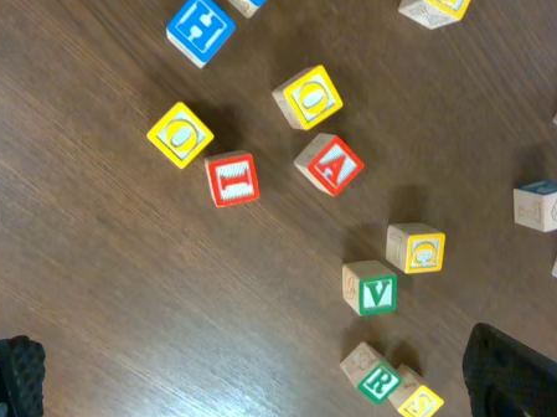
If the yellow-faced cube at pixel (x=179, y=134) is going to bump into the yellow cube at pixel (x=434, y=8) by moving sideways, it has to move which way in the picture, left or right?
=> right
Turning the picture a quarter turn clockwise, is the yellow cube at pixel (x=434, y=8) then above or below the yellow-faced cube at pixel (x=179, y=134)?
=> below
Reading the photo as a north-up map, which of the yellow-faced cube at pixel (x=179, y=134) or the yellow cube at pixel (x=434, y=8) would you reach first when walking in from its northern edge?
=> the yellow cube
